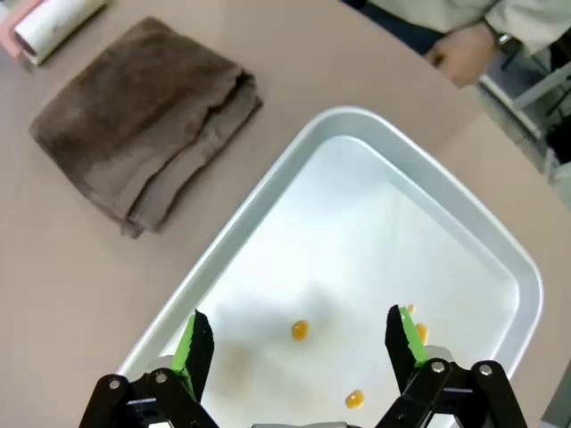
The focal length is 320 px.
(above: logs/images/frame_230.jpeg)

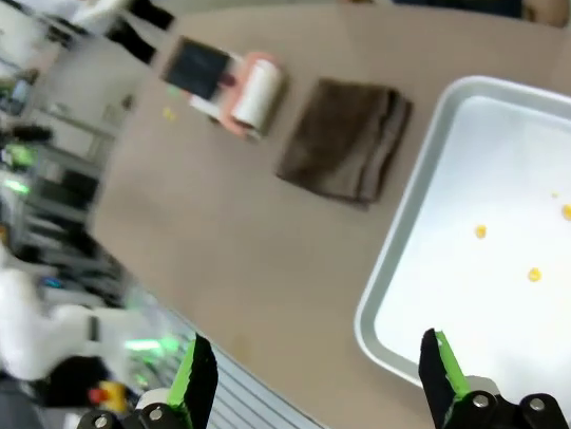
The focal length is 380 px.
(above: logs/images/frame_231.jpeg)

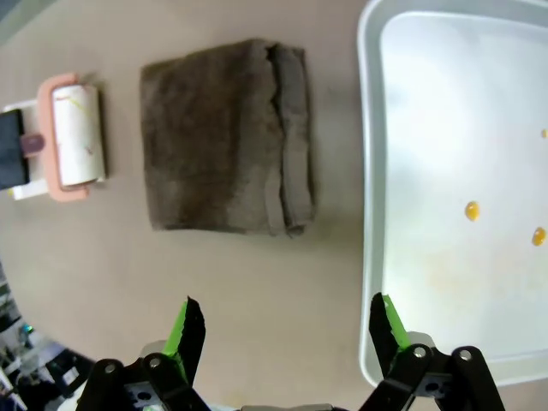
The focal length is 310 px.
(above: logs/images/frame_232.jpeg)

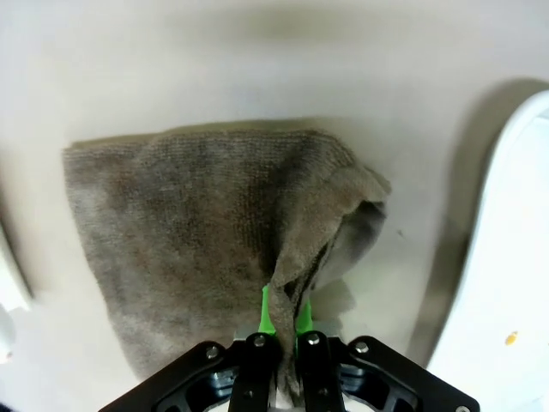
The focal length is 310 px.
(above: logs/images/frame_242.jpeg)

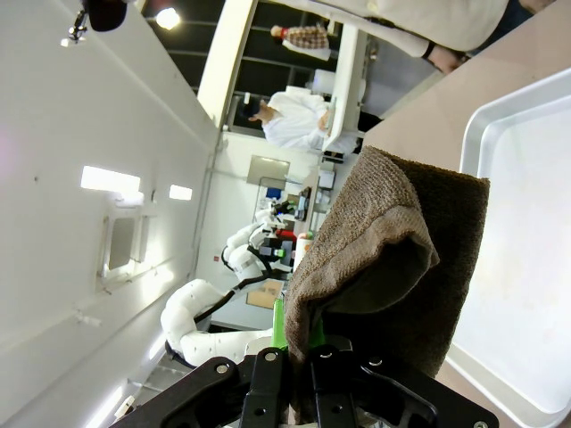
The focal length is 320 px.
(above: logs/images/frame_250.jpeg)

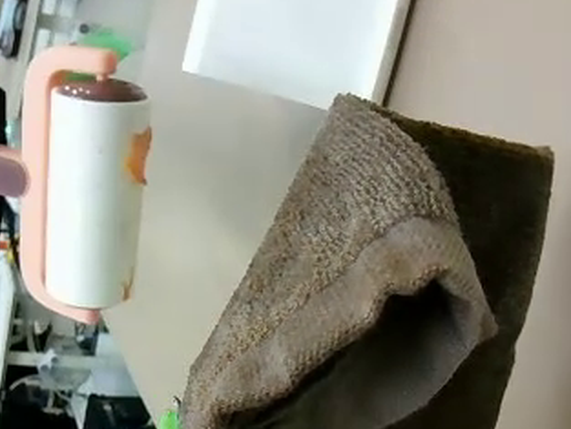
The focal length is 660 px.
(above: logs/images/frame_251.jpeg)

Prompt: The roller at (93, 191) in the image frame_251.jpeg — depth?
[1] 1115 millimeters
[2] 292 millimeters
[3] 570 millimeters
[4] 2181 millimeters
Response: [2]

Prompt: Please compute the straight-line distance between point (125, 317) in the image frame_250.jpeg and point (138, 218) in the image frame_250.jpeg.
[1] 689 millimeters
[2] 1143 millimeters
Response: [2]

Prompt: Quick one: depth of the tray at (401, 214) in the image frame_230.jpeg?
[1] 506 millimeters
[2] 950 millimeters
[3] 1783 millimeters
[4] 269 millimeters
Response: [4]

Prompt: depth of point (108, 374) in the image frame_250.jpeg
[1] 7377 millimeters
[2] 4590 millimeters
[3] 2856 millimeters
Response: [3]

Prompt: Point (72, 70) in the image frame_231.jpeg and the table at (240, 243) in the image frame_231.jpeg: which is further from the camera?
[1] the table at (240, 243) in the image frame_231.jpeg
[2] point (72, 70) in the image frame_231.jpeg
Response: [2]

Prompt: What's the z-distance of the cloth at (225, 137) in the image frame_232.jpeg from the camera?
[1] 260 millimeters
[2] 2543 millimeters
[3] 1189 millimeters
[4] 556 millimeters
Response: [1]

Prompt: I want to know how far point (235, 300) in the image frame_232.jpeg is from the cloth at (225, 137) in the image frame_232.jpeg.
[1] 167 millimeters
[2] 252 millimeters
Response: [1]

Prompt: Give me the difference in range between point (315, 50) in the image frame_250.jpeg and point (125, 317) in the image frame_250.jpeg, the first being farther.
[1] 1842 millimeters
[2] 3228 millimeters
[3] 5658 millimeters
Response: [1]

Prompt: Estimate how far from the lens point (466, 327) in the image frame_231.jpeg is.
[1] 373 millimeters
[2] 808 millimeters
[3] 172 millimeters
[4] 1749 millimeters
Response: [1]

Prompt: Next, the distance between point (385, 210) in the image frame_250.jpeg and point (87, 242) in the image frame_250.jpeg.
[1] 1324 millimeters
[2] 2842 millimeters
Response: [2]

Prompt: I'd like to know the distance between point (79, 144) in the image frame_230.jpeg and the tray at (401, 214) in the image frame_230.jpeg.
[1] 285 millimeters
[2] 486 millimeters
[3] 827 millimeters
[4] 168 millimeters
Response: [1]

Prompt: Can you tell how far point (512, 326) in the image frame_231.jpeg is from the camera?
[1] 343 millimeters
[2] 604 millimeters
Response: [1]

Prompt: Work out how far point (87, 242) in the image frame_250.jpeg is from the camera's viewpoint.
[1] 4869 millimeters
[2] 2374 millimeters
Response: [2]

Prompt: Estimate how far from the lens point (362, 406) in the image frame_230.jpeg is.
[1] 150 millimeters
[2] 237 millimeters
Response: [2]

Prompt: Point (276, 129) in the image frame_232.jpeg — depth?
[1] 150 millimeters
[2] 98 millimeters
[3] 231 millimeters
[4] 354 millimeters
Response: [3]

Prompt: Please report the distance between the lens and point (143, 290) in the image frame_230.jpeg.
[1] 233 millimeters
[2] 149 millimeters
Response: [1]

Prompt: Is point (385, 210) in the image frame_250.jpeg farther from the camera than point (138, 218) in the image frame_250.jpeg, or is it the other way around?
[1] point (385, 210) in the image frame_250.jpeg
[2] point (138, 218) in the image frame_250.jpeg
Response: [2]

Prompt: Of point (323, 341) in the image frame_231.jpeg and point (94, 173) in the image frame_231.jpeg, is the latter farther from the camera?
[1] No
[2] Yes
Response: [2]

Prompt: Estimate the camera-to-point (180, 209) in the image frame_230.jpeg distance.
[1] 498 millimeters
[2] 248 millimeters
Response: [2]

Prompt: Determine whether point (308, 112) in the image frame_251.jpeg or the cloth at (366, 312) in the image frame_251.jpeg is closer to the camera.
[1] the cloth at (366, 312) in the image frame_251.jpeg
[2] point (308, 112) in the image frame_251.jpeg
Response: [1]

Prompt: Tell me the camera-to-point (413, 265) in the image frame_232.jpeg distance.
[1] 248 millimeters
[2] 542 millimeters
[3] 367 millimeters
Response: [1]

